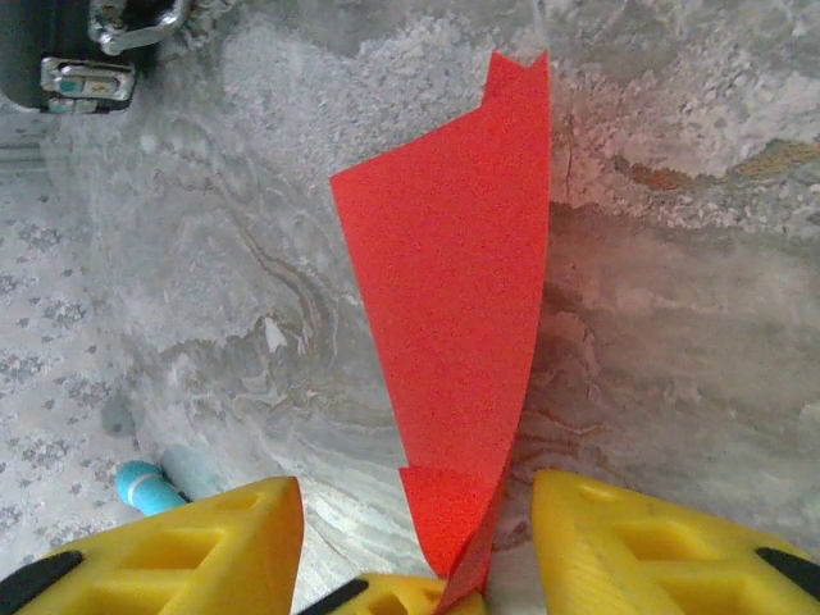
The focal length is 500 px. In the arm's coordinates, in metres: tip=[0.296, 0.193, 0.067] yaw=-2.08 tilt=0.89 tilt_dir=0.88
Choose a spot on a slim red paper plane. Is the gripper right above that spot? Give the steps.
Slim red paper plane: pixel (442, 214)
Where the gripper would land: (574, 409)
Offset right in the picture ≈ -0.043 m
Offset up in the picture ≈ 0.045 m
Picture right, in the arm's axes = (cos(yaw), sin(yaw)) = (cos(-2.08), sin(-2.08)) = (-0.487, -0.873)
Picture up, in the arm's axes = (-sin(yaw), cos(yaw)) = (0.873, -0.487)
Move = offset right * picture right + offset up * picture up = -0.043 * (-0.487, -0.873) + 0.045 * (0.873, -0.487) = (0.060, 0.016) m
Goal = tip + move = (0.296, 0.193) + (0.060, 0.016) = (0.356, 0.209) m
Length of the move = sqrt(0.060^2 + 0.016^2) = 0.062 m
Lined up (within 0.02 m)? 0.062 >= 0.02, so no
